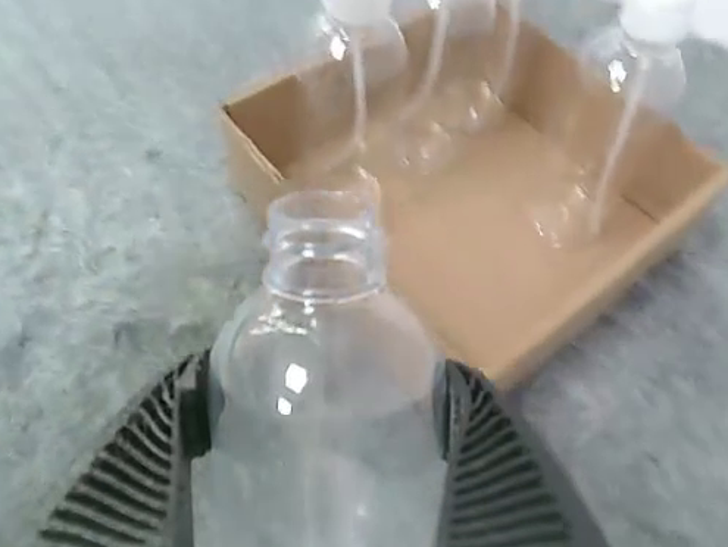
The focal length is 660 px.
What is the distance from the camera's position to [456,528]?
89 millimetres

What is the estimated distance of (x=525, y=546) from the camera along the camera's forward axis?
0.278 ft

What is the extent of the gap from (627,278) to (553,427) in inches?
2.83

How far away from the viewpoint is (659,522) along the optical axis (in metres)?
0.259

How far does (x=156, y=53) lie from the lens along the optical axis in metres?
0.392

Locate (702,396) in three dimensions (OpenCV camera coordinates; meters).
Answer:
(0.144, 0.052, 0.290)

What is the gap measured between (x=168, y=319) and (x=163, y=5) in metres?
0.243

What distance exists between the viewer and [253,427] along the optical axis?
0.118m

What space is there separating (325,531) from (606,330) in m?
0.214

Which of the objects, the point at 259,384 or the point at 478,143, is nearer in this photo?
the point at 259,384

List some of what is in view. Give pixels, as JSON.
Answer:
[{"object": "clear bottle", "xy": [313, 381]}]

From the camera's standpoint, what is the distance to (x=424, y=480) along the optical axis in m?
0.127

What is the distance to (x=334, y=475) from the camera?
120mm

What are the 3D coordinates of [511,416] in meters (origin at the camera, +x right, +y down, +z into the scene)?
(0.024, 0.023, 0.109)

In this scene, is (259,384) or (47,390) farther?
(47,390)

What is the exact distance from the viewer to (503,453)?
0.101 m

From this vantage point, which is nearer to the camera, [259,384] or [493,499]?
[493,499]

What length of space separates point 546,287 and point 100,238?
21.0 centimetres
